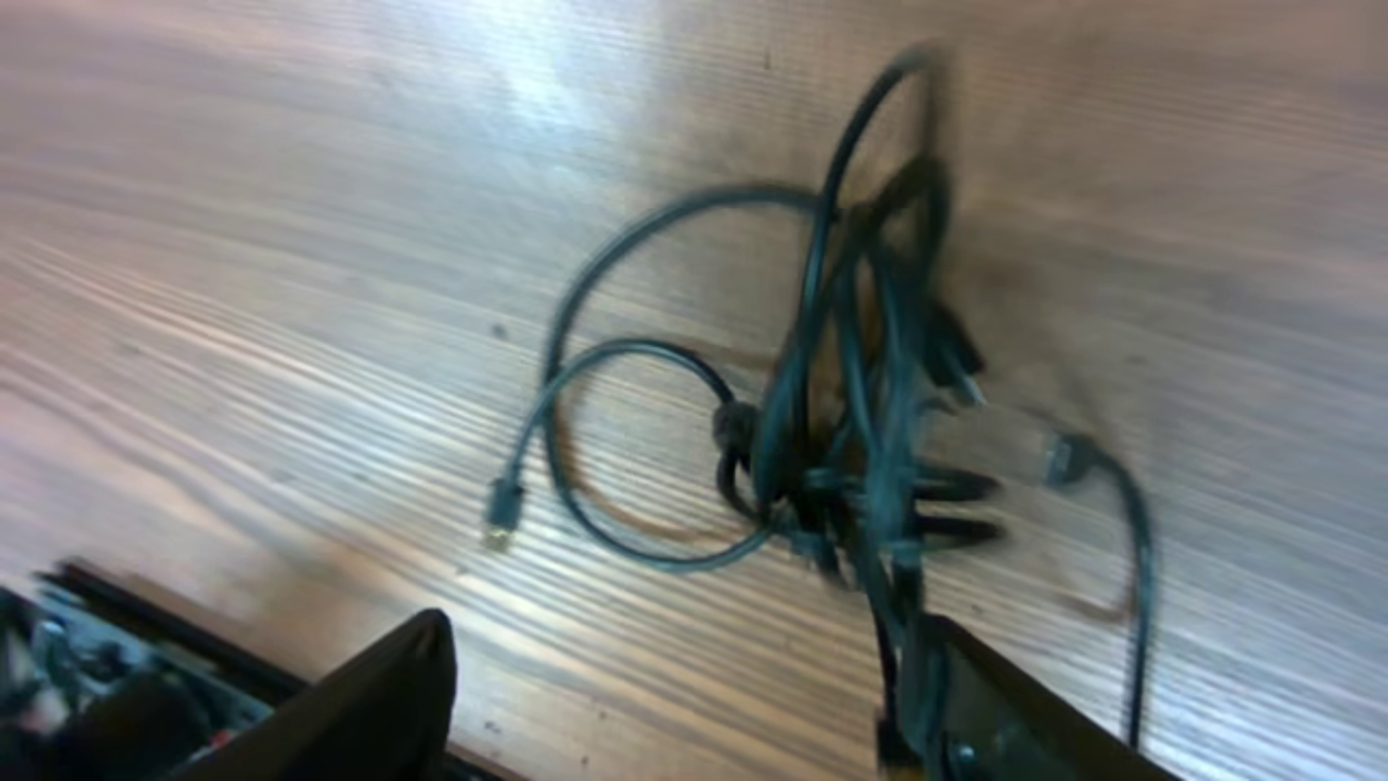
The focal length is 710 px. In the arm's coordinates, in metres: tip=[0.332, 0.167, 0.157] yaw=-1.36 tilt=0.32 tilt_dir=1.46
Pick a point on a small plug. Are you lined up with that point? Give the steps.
Small plug: pixel (508, 491)
Spot straight below the gripper: (835, 343)
Error right in the image ≈ -0.147 m
Error up in the image ≈ -0.087 m
Image right, in the arm's axes = (cos(yaw), sin(yaw)) = (cos(-1.36), sin(-1.36)) = (0.209, -0.978)
Image up, in the arm's axes = (-sin(yaw), cos(yaw)) = (0.978, 0.209)
Move = error right · image right + error up · image up = -0.147 · (0.209, -0.978) + (-0.087) · (0.978, 0.209) = (-0.116, 0.126) m
Target = tip + move = (0.332, 0.167) + (-0.116, 0.126) = (0.216, 0.293) m
Distance to move = √((-0.116)² + 0.126²) = 0.171 m
Lined up (within 0.02 m)? 0.171 ≥ 0.02, so no
